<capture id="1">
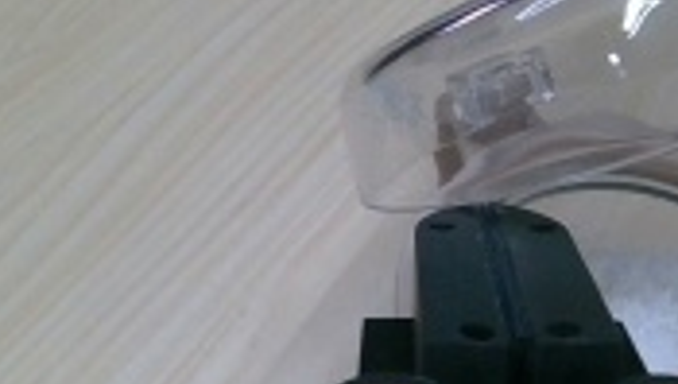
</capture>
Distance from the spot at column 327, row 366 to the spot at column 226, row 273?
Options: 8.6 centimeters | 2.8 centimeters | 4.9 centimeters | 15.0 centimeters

4.9 centimeters

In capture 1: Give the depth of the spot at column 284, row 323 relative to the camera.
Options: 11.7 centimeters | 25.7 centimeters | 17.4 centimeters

25.7 centimeters

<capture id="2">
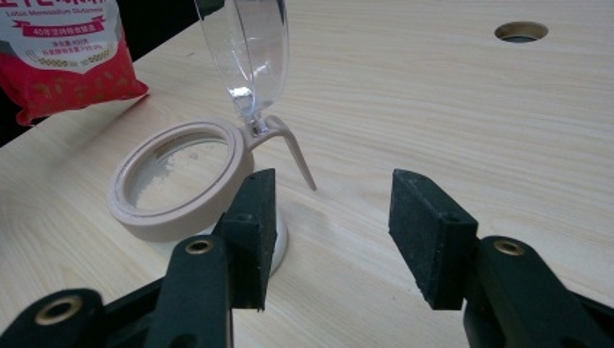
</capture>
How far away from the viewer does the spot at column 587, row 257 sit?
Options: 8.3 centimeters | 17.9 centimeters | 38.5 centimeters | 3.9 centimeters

17.9 centimeters

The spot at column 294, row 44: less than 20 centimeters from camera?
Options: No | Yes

No

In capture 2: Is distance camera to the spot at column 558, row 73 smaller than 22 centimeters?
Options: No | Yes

No

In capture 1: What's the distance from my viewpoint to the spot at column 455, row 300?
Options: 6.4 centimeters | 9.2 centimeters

9.2 centimeters

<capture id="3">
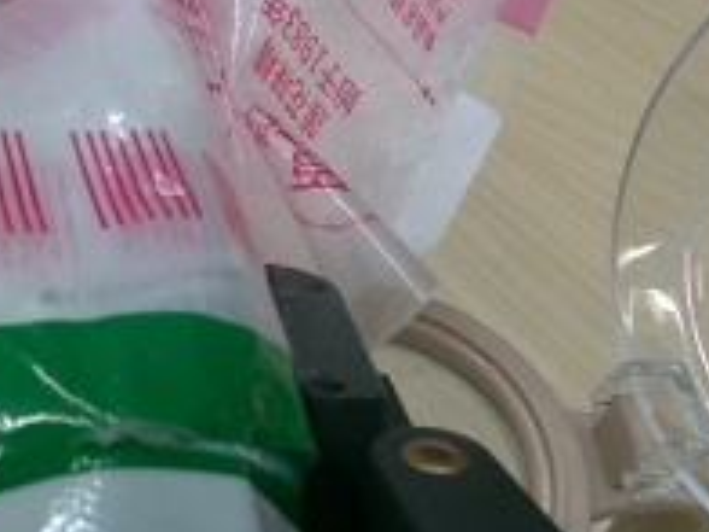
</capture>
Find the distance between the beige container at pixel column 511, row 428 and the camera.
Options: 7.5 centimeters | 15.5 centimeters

15.5 centimeters

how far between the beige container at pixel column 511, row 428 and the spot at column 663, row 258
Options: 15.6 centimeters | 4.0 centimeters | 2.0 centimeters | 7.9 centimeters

4.0 centimeters

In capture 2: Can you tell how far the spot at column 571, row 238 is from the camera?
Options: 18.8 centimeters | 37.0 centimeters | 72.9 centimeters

18.8 centimeters

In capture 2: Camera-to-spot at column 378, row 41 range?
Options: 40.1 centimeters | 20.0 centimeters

40.1 centimeters

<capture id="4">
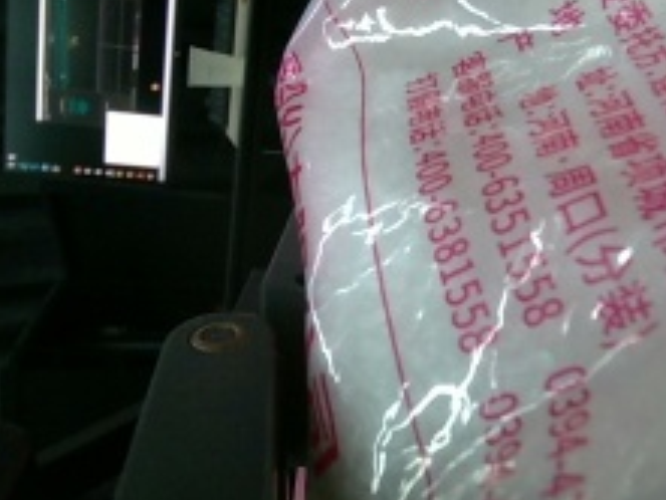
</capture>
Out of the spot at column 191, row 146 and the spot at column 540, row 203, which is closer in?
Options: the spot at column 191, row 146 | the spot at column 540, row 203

the spot at column 540, row 203

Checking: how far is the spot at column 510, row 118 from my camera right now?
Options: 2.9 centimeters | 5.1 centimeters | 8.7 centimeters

8.7 centimeters

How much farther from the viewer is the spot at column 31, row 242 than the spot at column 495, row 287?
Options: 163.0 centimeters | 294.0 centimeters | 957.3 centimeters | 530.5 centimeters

294.0 centimeters

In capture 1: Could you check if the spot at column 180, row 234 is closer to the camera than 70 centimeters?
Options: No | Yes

Yes

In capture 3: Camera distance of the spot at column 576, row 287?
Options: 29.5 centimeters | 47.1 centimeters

29.5 centimeters

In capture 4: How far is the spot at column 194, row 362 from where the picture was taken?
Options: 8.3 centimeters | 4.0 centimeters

8.3 centimeters

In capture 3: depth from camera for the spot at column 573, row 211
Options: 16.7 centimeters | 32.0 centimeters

32.0 centimeters

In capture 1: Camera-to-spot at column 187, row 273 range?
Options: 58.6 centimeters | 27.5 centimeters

27.5 centimeters

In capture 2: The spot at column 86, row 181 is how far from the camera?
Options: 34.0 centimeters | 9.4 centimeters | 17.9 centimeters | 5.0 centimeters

34.0 centimeters

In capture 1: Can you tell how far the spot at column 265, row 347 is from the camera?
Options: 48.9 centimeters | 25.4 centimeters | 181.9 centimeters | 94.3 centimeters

25.4 centimeters

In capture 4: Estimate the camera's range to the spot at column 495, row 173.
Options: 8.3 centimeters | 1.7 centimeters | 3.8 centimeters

8.3 centimeters

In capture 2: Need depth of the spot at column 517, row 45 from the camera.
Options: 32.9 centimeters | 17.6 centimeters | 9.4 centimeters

32.9 centimeters

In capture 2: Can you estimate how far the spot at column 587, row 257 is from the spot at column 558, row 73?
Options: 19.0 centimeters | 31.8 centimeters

19.0 centimeters

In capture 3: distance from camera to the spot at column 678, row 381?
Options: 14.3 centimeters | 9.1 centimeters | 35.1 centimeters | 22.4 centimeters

14.3 centimeters

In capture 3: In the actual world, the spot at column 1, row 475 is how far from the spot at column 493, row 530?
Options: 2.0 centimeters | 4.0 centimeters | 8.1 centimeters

4.0 centimeters

